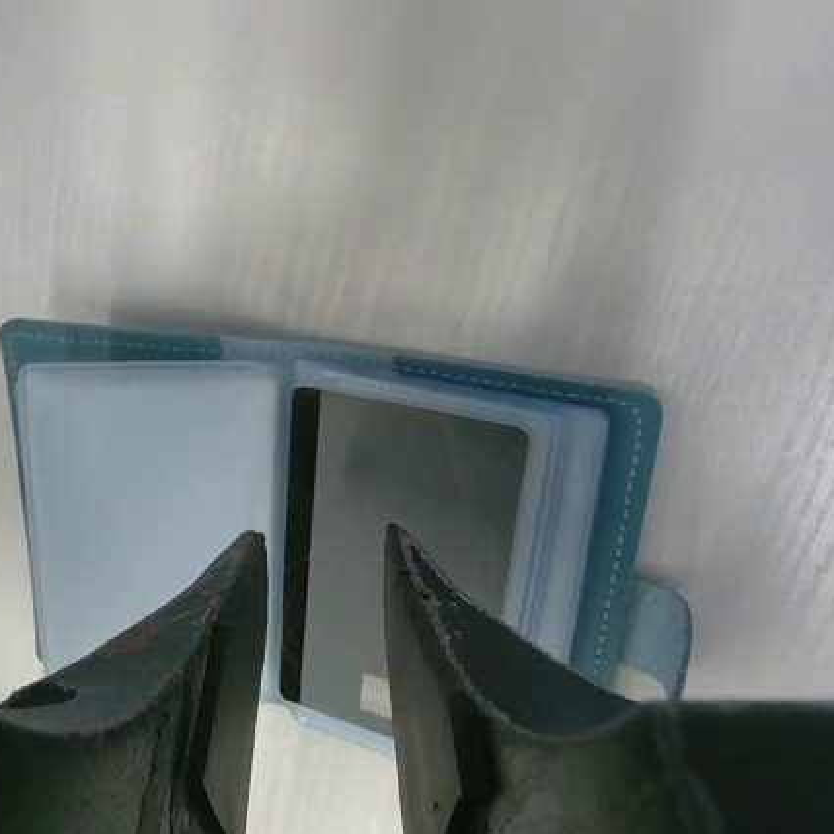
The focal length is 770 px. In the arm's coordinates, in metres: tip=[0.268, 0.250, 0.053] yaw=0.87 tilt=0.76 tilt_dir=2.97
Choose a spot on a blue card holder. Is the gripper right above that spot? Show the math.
Blue card holder: at (632, 626)
Going straight down, the gripper lands at: (383, 503)
Gap right in the image: about 0.055 m
Gap up in the image: about -0.024 m
Image right, in the arm's axes = (cos(yaw), sin(yaw)) = (cos(0.87), sin(0.87)) = (0.645, 0.764)
Image up, in the arm's axes = (-sin(yaw), cos(yaw)) = (-0.764, 0.645)
Move = gap right * image right + gap up * image up = 0.055 * (0.645, 0.764) + (-0.024) * (-0.764, 0.645) = (0.054, 0.027) m
New position = tip + move = (0.268, 0.250) + (0.054, 0.027) = (0.322, 0.277) m
Length of the move = sqrt(0.054^2 + 0.027^2) = 0.060 m
Lined up (within 0.02 m)? 0.060 >= 0.02, so no
